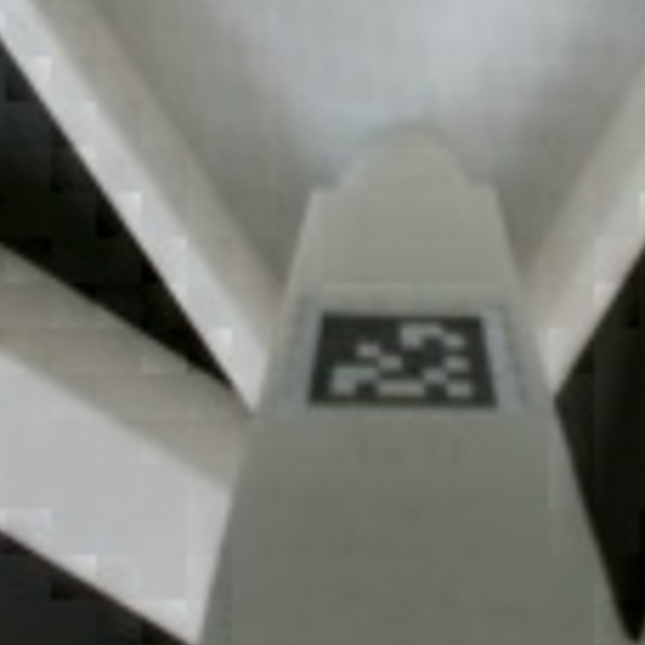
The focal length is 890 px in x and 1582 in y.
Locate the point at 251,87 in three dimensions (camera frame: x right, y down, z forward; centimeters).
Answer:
(-1.4, -2.7, 18.4)

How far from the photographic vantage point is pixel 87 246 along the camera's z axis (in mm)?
195

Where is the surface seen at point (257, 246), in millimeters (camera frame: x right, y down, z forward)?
(-14, -9, 189)

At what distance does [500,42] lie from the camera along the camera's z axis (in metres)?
0.18

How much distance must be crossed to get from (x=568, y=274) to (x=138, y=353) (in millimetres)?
88

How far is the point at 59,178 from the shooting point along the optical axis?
0.19 m

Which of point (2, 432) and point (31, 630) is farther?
point (31, 630)

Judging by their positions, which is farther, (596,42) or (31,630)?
(31,630)

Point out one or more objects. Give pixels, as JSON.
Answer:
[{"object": "held leg", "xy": [404, 636]}]

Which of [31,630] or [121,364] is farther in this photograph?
[31,630]

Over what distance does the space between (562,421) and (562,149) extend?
0.113 ft

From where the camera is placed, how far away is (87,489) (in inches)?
6.71

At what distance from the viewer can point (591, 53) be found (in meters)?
0.18

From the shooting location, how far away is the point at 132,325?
0.20 meters

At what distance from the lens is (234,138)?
186 millimetres

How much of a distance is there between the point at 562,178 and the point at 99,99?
92mm

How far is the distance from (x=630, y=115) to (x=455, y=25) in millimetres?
35

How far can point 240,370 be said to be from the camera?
0.563 feet
